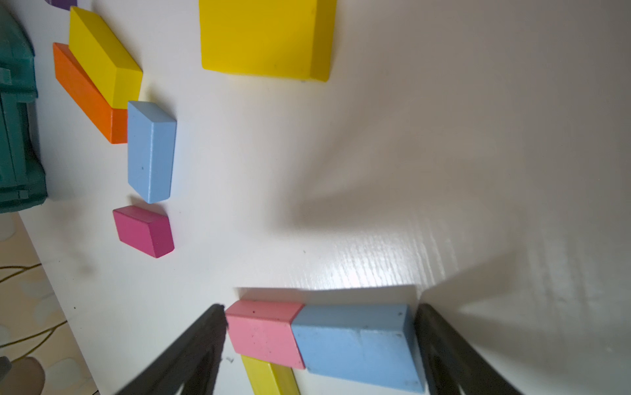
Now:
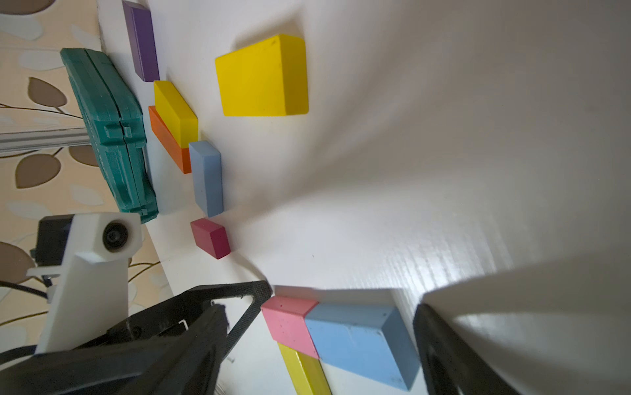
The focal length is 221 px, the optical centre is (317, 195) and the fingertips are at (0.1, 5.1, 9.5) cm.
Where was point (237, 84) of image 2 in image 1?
[233, 29]
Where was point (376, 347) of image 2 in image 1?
[392, 351]
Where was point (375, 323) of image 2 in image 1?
[392, 324]
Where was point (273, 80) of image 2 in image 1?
[301, 28]
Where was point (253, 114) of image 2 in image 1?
[254, 71]
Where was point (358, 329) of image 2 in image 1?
[369, 333]
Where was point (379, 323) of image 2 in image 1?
[397, 324]
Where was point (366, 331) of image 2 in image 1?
[382, 334]
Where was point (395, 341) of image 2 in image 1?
[409, 340]
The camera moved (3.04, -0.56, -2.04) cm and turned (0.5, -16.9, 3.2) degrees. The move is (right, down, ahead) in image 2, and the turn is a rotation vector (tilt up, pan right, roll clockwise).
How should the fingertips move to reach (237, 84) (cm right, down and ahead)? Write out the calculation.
Same point in image 1: (233, 29)
Lens distortion: small
Without the rotation = (233, 29) rotated by (-0.5, 16.9, -3.2) degrees = (294, 46)
Parallax in x = 294 - 237 = 57 px
Pixels from centre = 294 - 317 = -23 px
Depth = (focal length * move right - pixels from centre * move ahead) / parallax = (221 * 3.04 - (-23) * (-2.04)) / 57 = (671.84 - 46.92) / 57 = 624.92 / 57 = 11.0 cm
Right of the camera ~ -4.0 cm
Down from the camera ~ -5.1 cm
Offset = (right, down, depth) - fingertips = (-4.0, -5.1, 11.0) - (0.1, 5.1, 9.5) = (-4.1, -10.2, 1.5) cm
Would closing now pinch that exact spot? no
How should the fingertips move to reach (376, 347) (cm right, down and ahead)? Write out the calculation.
Same point in image 1: (392, 351)
Lens distortion: small
Without the rotation = (392, 351) rotated by (-0.5, 16.9, -3.2) degrees = (487, 374)
Parallax in x = 487 - 376 = 111 px
Pixels from centre = 487 - 317 = 170 px
Depth = (focal length * move right - pixels from centre * move ahead) / parallax = (221 * 3.04 - 170 * (-2.04)) / 111 = (671.84 - (-346.8)) / 111 = 1018.64 / 111 = 9.2 cm
Right of the camera ~ 2.5 cm
Down from the camera ~ 5.9 cm
Offset = (right, down, depth) - fingertips = (2.5, 5.9, 9.2) - (0.1, 5.1, 9.5) = (2.4, 0.8, -0.3) cm
Would closing now pinch that exact spot? maybe
